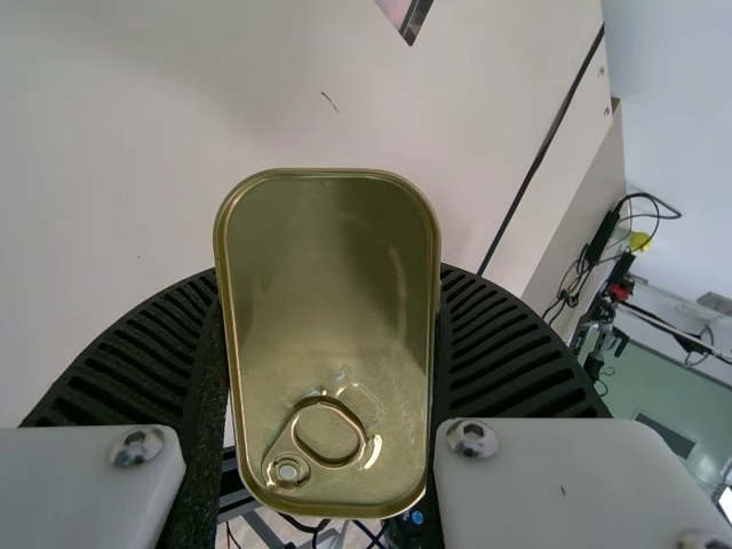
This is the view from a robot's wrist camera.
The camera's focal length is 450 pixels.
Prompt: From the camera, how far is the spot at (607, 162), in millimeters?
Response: 982 mm

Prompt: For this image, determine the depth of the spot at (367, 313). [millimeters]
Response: 110 mm

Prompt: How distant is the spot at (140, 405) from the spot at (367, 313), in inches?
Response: 2.1 in

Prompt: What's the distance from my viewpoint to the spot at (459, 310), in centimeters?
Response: 10.9 cm

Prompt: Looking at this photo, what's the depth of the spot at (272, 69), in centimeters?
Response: 25.3 cm

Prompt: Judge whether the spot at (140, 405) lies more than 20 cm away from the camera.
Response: No

